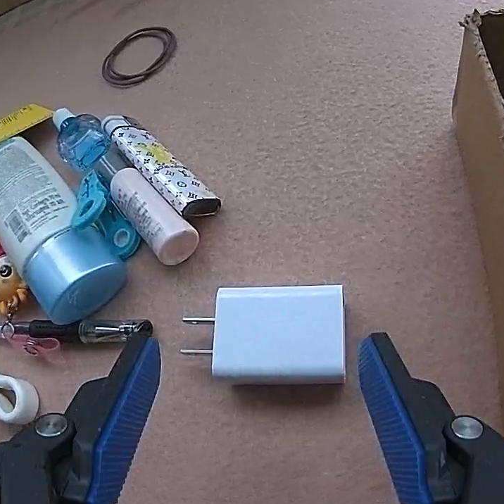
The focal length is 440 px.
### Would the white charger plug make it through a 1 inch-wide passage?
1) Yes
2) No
2)

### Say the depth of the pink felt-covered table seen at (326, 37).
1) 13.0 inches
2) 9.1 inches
2)

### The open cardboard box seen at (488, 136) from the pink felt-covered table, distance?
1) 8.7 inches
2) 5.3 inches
2)

